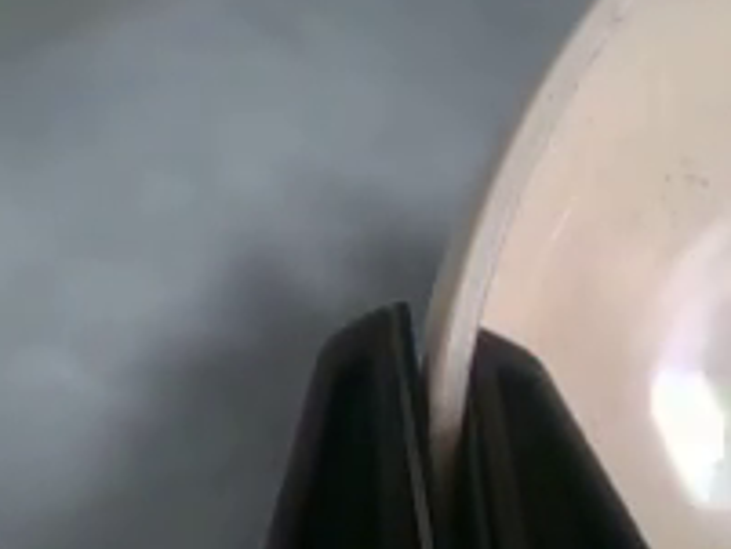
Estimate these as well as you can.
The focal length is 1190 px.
Prompt: For this image, is the point at 234,85 less than 1 m away from the camera? Reply YES or NO.
Response: YES

Prompt: Estimate the camera's range to the point at 234,478.
Response: Approximately 0.626 m.

Prompt: Depth of the point at 303,49 from the viewer?
Response: About 0.630 m.

Prompt: Tell me how far into the scene the point at 354,274 sits, measured from the camera.
Response: The camera is 0.631 m from the point at 354,274.

Prompt: please estimate depth for the point at 401,118
Response: Approximately 0.636 m.

Prompt: Measure the point at 354,274 to the point at 20,474, straight line.
Response: About 0.206 m, straight-line.

